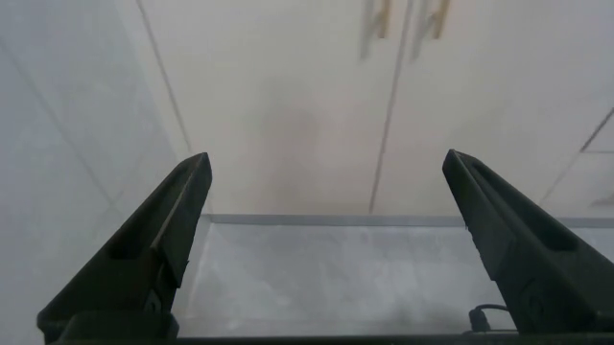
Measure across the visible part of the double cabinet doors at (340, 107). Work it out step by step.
Real span ~ 81.4 cm
Endpoints: (177, 107), (602, 107)
Apparent span = 602 - 177 = 425 px
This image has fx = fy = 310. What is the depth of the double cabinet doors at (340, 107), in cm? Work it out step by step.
Distance = focal length * real span / apparent span = 310 * 81.4 / 425 = 59.4 cm
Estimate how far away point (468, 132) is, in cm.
62.7
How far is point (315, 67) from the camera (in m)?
0.534
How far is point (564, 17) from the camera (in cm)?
47.9
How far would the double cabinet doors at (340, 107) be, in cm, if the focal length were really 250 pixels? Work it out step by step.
Distance = focal length * real span / apparent span = 250 * 81.4 / 425 = 47.9 cm
